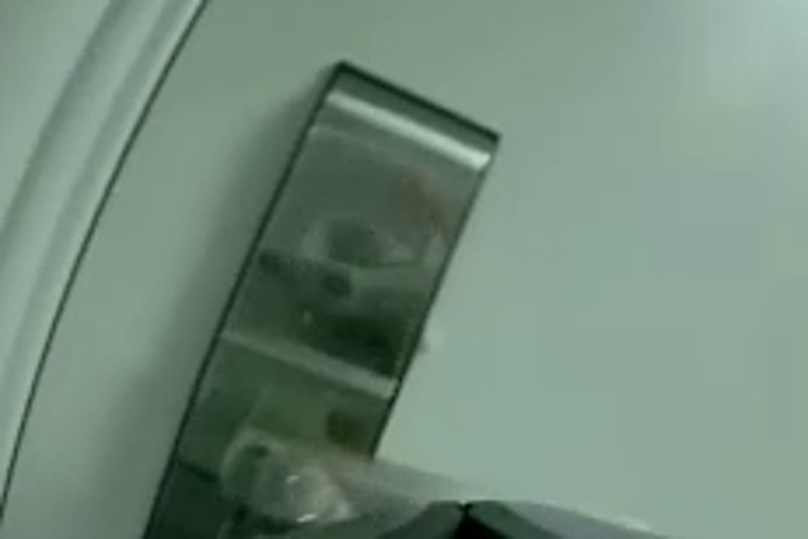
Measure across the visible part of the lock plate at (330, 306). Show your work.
Real span ≈ 6.9 cm
Edge pixels: (227, 310), (405, 384)
Span in pixels = √((405 − 227)² + (384 − 310)²) = 193 px
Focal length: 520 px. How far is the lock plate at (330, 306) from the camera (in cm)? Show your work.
Depth = focal length × real span ÷ span in pixels = 520 × 6.9 ÷ 193 = 18.6 cm
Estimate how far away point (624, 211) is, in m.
0.22
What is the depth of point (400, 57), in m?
0.20
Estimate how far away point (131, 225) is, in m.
0.17
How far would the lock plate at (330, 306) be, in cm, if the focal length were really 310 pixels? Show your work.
Depth = focal length × real span ÷ span in pixels = 310 × 6.9 ÷ 193 = 11.1 cm
